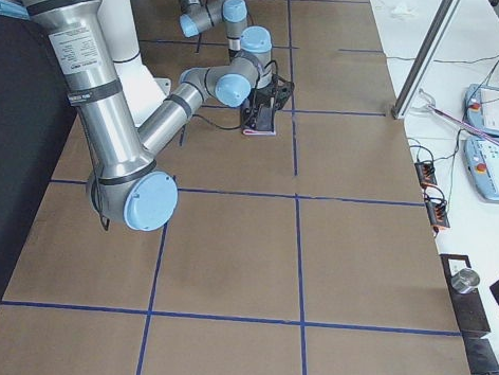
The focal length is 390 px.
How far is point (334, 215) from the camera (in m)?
1.20
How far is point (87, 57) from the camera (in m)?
0.62
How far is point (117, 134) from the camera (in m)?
0.69
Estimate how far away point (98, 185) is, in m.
0.78
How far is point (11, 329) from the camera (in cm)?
99.7
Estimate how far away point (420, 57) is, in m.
1.24
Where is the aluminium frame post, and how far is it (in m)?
(433, 45), 1.186 m
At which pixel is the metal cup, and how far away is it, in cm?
(463, 281), 107.8 cm
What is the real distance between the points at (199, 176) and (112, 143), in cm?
60.2
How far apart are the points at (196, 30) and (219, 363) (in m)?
1.10
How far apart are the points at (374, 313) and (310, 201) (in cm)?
37.5
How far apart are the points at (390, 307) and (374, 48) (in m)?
1.17
